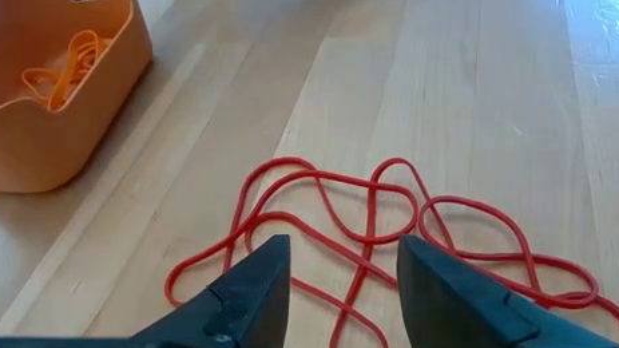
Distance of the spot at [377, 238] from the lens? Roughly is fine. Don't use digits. seven inches
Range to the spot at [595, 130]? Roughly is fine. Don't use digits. eight inches
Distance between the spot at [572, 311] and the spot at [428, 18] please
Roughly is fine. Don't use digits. seven inches
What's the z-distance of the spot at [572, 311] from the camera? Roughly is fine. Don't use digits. six inches
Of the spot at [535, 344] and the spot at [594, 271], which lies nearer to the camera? the spot at [535, 344]
